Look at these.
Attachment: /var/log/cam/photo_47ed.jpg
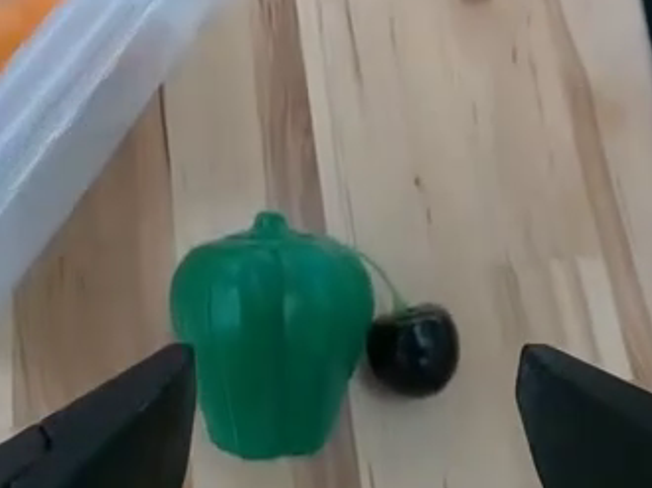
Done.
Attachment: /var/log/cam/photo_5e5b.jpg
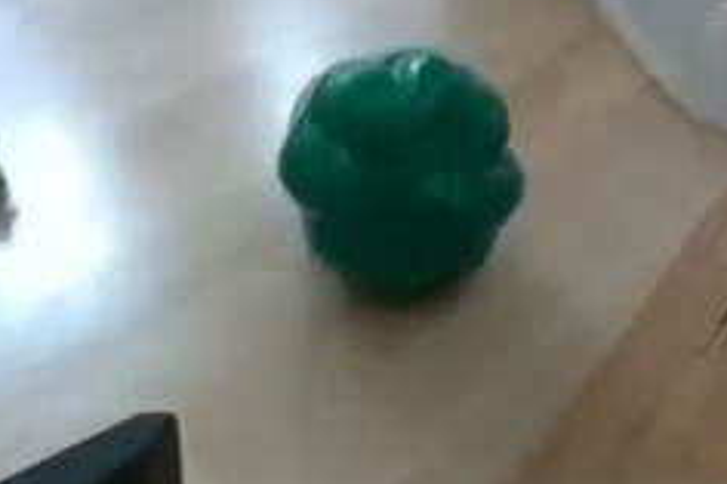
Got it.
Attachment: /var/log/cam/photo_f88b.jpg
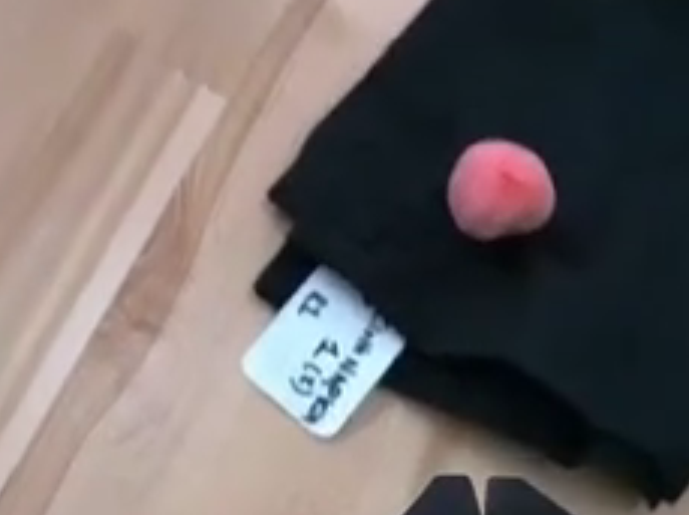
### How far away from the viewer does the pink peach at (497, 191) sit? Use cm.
31.2

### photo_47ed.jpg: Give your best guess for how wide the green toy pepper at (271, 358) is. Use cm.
4.6

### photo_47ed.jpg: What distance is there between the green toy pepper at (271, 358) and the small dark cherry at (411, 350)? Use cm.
4.3

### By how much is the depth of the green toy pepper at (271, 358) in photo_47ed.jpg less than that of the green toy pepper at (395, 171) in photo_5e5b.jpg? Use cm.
4.3

